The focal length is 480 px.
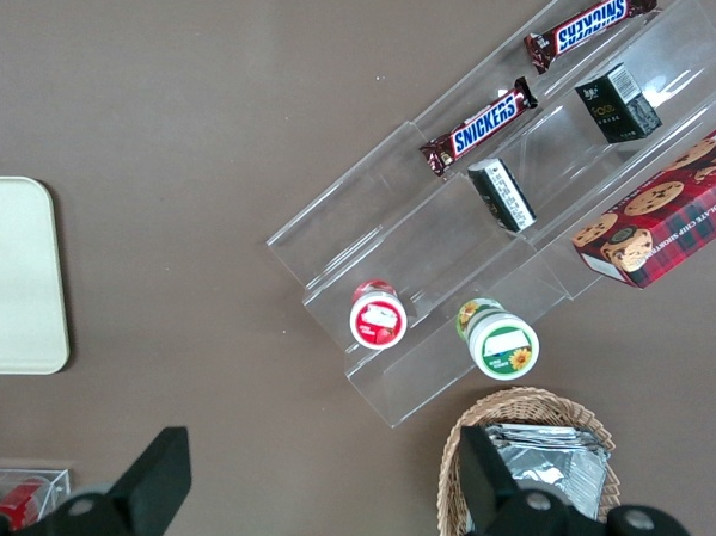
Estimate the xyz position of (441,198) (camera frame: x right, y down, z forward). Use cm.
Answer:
(10.1, -8.4, 57.3)

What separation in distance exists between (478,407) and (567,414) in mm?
109

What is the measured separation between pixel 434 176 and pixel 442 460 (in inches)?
14.04

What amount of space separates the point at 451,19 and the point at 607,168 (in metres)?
0.25

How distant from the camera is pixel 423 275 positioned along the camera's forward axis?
59.6 cm

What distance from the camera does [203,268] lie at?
58.9 cm

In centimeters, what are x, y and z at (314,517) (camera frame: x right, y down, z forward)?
(-5.9, 34.5, 65.8)

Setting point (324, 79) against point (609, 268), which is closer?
point (609, 268)

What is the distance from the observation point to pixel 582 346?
61.7 cm

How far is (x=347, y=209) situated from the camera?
0.58 metres

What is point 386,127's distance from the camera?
0.56 meters

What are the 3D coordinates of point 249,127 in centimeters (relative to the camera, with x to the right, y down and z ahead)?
(-12.8, -16.6, 55.7)

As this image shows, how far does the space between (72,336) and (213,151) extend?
0.977 feet

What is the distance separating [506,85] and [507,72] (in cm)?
1.5

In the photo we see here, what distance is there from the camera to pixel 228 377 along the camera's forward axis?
2.030 ft

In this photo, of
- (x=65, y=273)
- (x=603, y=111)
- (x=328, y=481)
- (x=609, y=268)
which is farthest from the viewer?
(x=328, y=481)

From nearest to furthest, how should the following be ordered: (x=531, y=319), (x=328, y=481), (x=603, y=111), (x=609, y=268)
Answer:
(x=609, y=268), (x=603, y=111), (x=531, y=319), (x=328, y=481)

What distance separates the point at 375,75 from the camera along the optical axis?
54.9 cm

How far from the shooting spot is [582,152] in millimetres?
569

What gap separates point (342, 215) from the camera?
22.86 inches

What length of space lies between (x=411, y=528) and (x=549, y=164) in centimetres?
51.9

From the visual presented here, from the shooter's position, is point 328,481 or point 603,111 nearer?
point 603,111

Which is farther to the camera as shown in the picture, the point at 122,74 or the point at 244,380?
the point at 244,380
